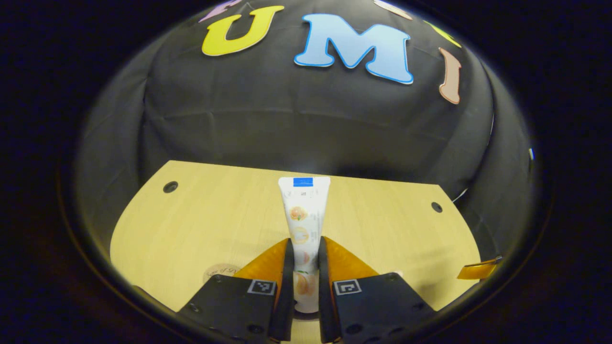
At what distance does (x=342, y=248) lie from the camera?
0.119 meters

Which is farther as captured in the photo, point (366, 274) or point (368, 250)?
point (368, 250)

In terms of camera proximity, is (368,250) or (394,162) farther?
(394,162)

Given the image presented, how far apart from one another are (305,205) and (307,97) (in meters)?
0.448

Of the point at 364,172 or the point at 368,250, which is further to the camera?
the point at 364,172

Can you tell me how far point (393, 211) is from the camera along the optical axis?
0.384 metres

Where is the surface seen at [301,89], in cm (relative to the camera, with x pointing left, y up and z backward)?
(1.3, 30.6, -41.8)

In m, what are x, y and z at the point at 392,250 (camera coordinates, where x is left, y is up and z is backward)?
(-0.204, -0.206, -0.273)

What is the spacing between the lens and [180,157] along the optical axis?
569 millimetres

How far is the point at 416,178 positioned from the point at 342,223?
521 mm

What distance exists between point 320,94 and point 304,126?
135 millimetres

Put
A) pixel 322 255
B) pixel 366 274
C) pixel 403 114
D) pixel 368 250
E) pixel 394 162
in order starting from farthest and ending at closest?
pixel 394 162, pixel 403 114, pixel 368 250, pixel 322 255, pixel 366 274

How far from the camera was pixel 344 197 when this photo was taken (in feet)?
1.384

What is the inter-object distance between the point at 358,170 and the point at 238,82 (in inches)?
23.32

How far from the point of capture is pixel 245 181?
0.431 m

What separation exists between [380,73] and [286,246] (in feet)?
1.823

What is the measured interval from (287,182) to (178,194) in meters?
0.441

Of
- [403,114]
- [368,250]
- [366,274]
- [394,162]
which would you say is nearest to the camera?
[366,274]

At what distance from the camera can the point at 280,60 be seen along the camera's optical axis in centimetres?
35.8

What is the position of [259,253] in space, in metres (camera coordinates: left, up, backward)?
(0.094, -0.185, -0.256)

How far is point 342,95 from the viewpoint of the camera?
42.0 centimetres

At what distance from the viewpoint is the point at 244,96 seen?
42.9 centimetres

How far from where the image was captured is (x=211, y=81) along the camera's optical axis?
0.383 m
